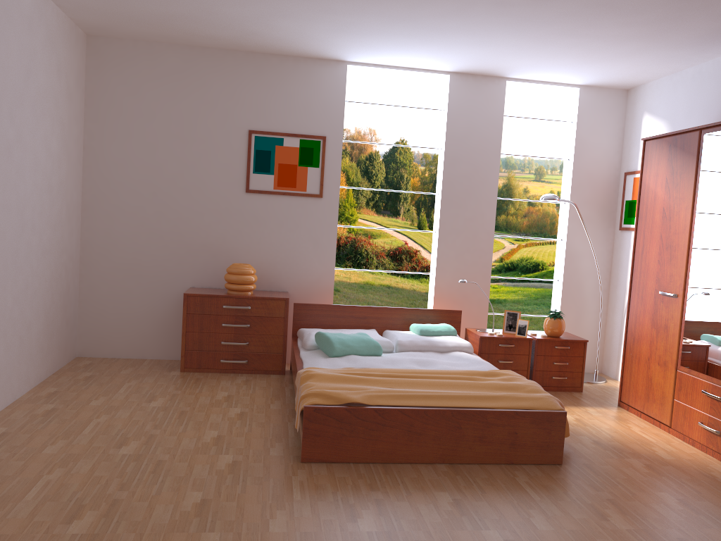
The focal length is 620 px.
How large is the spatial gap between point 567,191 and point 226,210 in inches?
120

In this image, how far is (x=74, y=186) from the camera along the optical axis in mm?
4866

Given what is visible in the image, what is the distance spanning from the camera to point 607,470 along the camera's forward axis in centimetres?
337

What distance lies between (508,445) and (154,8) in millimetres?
3577

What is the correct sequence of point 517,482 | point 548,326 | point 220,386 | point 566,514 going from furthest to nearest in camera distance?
point 548,326
point 220,386
point 517,482
point 566,514

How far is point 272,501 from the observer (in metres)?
2.75

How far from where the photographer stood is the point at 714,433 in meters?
3.70

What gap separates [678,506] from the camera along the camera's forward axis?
117 inches

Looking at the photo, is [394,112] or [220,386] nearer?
[220,386]

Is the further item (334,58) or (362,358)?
(334,58)

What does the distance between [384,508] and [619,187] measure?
4.11 meters

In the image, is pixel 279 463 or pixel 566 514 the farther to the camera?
pixel 279 463

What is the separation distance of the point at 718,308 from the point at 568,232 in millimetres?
2050

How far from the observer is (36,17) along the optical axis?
3925 millimetres

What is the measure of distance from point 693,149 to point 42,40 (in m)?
4.26

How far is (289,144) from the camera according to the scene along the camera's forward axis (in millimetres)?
5240

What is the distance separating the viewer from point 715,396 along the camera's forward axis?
144 inches

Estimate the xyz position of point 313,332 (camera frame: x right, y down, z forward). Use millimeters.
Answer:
(-351, 467, 4683)

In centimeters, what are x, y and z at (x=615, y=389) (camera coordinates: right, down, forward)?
(213, 99, 522)

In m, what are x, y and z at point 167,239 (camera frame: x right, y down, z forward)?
(-1.60, -0.25, 5.17)

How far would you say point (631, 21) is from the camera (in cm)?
386

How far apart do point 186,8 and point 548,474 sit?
3643mm

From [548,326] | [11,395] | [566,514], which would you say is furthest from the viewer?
[548,326]
